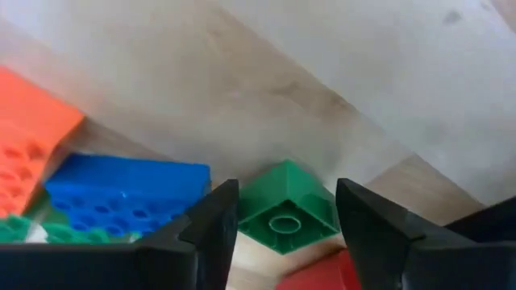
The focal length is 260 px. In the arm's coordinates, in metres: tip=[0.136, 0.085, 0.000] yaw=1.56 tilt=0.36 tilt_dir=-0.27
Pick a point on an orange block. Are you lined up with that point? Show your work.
Orange block: pixel (40, 120)
Where the gripper would land: (285, 191)
Gap right in the picture ~ -0.089 m
Gap up in the picture ~ 0.033 m
Picture right, in the arm's axes = (cos(yaw), sin(yaw)) = (cos(1.56), sin(1.56)) = (0.011, 1.000)
Picture up, in the arm's axes = (-sin(yaw), cos(yaw)) = (-1.000, 0.011)
Move = gap right * picture right + gap up * picture up = -0.089 * (0.011, 1.000) + 0.033 * (-1.000, 0.011) = (-0.034, -0.089) m
Target = tip + move = (0.136, 0.085) + (-0.034, -0.089) = (0.102, -0.004) m
Distance to move = sqrt((-0.034)**2 + (-0.089)**2) = 0.095 m
Lined up (within 0.02 m)? 0.095 >= 0.02, so no
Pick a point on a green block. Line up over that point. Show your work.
Green block: pixel (287, 209)
Where the gripper would land: (285, 191)
Gap right in the picture ~ 0.001 m
Gap up in the picture ~ -0.006 m
Picture right, in the arm's axes = (cos(yaw), sin(yaw)) = (cos(1.56), sin(1.56)) = (0.011, 1.000)
Picture up, in the arm's axes = (-sin(yaw), cos(yaw)) = (-1.000, 0.011)
Move = gap right * picture right + gap up * picture up = 0.001 * (0.011, 1.000) + (-0.006) * (-1.000, 0.011) = (0.006, 0.001) m
Target = tip + move = (0.136, 0.085) + (0.006, 0.001) = (0.142, 0.086) m
Distance to move = sqrt(0.006**2 + 0.001**2) = 0.006 m
Already lined up (within 0.02 m)? 0.006 < 0.02, so yes
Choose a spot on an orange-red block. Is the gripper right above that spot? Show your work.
Orange-red block: pixel (328, 275)
Where the gripper would land: (285, 191)
Gap right in the picture ~ 0.029 m
Gap up in the picture ~ -0.070 m
Picture right, in the arm's axes = (cos(yaw), sin(yaw)) = (cos(1.56), sin(1.56)) = (0.011, 1.000)
Picture up, in the arm's axes = (-sin(yaw), cos(yaw)) = (-1.000, 0.011)
Move = gap right * picture right + gap up * picture up = 0.029 * (0.011, 1.000) + (-0.070) * (-1.000, 0.011) = (0.070, 0.028) m
Target = tip + move = (0.136, 0.085) + (0.070, 0.028) = (0.206, 0.113) m
Distance to move = sqrt(0.070**2 + 0.028**2) = 0.075 m
Lined up (within 0.02 m)? 0.075 >= 0.02, so no
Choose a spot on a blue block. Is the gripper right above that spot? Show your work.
Blue block: pixel (118, 194)
Where the gripper would land: (285, 191)
Gap right in the picture ~ -0.067 m
Gap up in the picture ~ 0.003 m
Picture right, in the arm's axes = (cos(yaw), sin(yaw)) = (cos(1.56), sin(1.56)) = (0.011, 1.000)
Picture up, in the arm's axes = (-sin(yaw), cos(yaw)) = (-1.000, 0.011)
Move = gap right * picture right + gap up * picture up = -0.067 * (0.011, 1.000) + 0.003 * (-1.000, 0.011) = (-0.004, -0.067) m
Target = tip + move = (0.136, 0.085) + (-0.004, -0.067) = (0.132, 0.018) m
Distance to move = sqrt((-0.004)**2 + (-0.067)**2) = 0.067 m
Lined up (within 0.02 m)? 0.067 >= 0.02, so no
